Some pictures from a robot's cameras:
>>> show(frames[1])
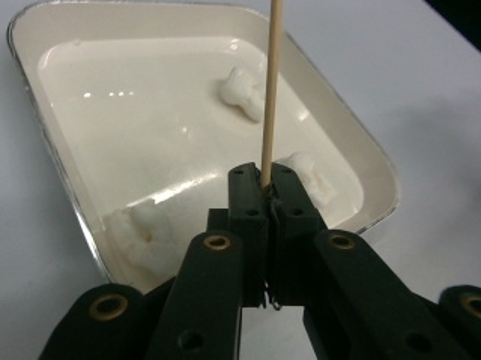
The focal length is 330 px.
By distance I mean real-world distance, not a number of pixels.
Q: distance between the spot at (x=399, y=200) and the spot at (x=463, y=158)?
About 13.0 centimeters.
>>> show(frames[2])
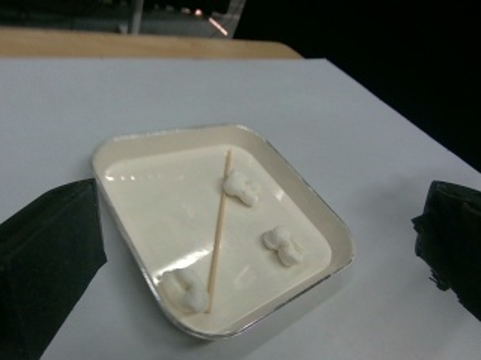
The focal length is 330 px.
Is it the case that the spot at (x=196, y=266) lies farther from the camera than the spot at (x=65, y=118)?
No.
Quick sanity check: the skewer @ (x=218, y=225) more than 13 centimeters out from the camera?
Yes.
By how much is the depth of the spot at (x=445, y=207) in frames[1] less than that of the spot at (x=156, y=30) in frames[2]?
169.6 centimeters.
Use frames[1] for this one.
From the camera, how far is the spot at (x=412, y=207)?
About 19.3 centimeters.
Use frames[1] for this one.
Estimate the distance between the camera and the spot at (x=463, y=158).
About 24.8 centimeters.
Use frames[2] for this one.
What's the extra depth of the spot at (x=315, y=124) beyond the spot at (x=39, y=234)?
About 32.5 centimeters.
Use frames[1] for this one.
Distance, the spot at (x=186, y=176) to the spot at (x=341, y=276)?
About 9.0 centimeters.
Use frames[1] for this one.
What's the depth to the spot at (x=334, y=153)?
About 18.5 centimeters.
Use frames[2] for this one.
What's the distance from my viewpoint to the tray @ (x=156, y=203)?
About 21.5 centimeters.
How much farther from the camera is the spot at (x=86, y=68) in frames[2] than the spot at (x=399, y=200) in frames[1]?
14.0 centimeters.
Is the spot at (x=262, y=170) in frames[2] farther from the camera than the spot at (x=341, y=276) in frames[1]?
Yes.
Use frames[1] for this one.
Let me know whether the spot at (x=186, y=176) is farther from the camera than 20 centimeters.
No.
